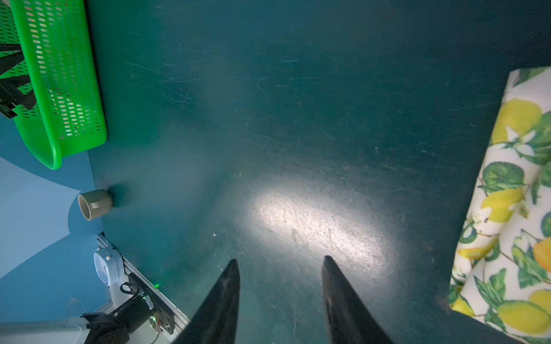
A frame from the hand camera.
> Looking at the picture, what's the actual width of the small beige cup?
83 mm
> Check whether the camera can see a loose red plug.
no
